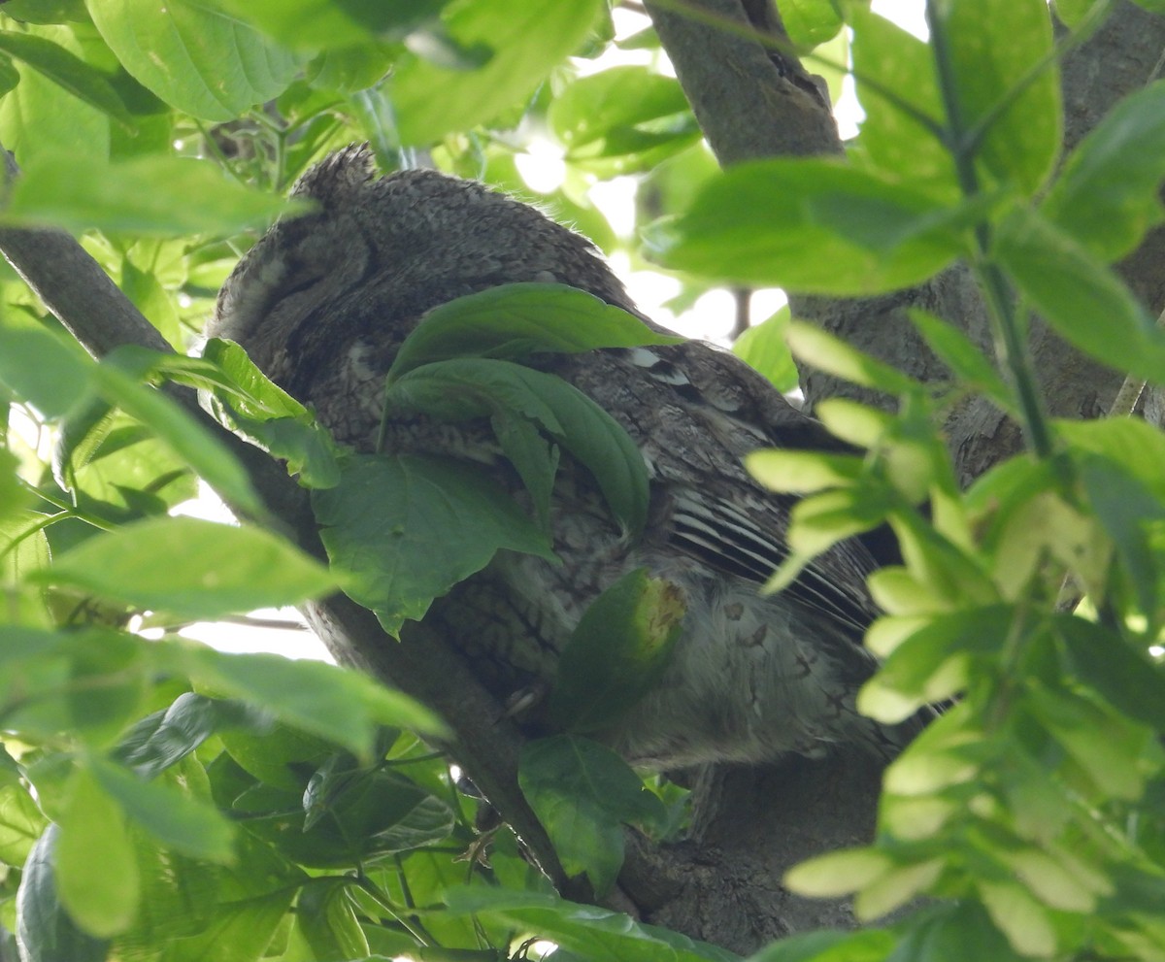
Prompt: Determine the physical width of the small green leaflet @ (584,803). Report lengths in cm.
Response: 3.5cm

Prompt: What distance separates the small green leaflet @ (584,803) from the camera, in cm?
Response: 50.4cm

